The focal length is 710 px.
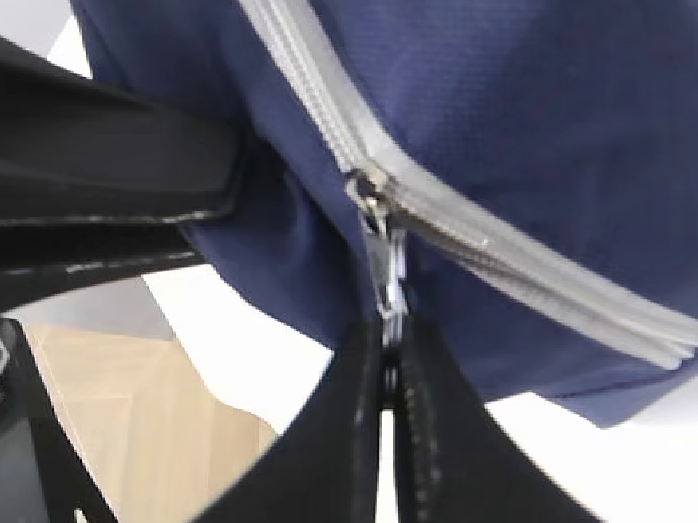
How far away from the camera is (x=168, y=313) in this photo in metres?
0.479

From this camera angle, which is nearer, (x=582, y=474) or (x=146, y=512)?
(x=582, y=474)

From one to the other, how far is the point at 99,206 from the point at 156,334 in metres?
1.606

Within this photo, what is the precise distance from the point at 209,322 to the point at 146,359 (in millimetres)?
1428

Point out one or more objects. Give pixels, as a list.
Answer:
- zipper slider [388,258]

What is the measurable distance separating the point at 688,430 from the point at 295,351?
205mm

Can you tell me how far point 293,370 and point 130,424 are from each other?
1.582 m

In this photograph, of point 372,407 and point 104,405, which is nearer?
point 372,407

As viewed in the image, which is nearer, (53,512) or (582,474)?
(582,474)

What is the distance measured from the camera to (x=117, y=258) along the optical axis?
0.491 ft

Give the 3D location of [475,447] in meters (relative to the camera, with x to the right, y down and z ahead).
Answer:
(0.014, 0.021, 0.080)

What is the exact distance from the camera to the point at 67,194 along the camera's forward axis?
126 millimetres

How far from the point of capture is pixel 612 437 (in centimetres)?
29.0

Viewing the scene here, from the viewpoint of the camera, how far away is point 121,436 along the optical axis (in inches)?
73.79

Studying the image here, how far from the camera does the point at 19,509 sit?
559 millimetres

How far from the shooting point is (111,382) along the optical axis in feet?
6.377

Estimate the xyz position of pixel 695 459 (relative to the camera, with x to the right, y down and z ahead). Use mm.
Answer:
(131, 75, 270)

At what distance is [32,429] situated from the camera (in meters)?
0.553
